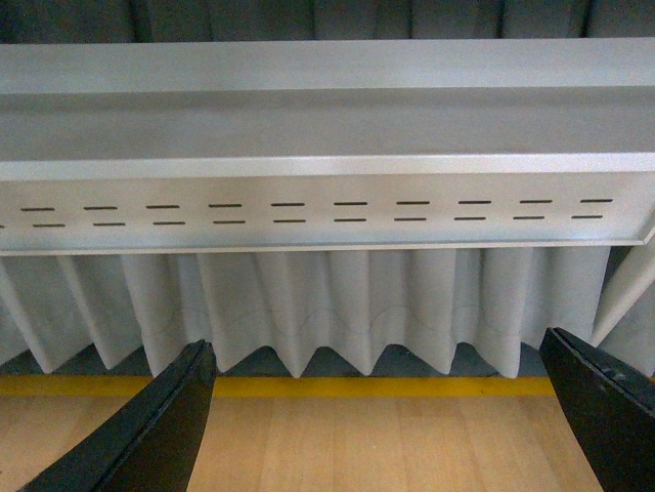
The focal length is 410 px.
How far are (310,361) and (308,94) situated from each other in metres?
0.495

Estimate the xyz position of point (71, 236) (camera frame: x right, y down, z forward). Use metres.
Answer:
(-0.443, -0.025, 0.698)

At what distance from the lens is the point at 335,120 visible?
48.1 centimetres

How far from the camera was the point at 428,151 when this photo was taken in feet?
1.548

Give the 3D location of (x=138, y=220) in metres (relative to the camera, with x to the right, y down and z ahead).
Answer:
(-0.313, -0.050, 0.672)

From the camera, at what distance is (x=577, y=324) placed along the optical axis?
673 mm

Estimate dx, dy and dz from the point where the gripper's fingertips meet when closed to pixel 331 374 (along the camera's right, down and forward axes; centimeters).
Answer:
(-0.2, 21.6, 68.7)

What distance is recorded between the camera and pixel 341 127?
0.482 m

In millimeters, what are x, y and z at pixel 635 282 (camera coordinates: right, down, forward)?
(506, 52, 665)

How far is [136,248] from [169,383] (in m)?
0.697

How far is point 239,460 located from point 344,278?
0.357m

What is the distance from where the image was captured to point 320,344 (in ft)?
2.410

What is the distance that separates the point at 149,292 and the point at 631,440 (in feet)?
2.390

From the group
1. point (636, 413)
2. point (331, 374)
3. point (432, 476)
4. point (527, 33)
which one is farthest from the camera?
point (331, 374)

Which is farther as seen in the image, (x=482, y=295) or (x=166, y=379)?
(x=482, y=295)

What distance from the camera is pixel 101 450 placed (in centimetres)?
6.7

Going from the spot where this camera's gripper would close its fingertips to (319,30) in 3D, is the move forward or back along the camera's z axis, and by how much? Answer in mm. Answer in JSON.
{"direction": "forward", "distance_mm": 399}

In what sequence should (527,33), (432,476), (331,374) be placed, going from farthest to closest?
1. (331,374)
2. (432,476)
3. (527,33)

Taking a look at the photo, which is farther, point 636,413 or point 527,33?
point 527,33

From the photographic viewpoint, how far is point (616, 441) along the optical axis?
0.076 meters

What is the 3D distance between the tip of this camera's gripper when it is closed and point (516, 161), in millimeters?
434

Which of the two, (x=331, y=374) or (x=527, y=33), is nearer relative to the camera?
(x=527, y=33)

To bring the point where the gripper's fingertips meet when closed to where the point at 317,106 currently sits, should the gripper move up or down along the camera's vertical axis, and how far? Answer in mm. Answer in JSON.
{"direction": "up", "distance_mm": 197}

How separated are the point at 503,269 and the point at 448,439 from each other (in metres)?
0.313

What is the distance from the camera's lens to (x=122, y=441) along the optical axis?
0.069 m

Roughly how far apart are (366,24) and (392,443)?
0.655 metres

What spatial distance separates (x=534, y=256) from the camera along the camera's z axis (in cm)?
70.6
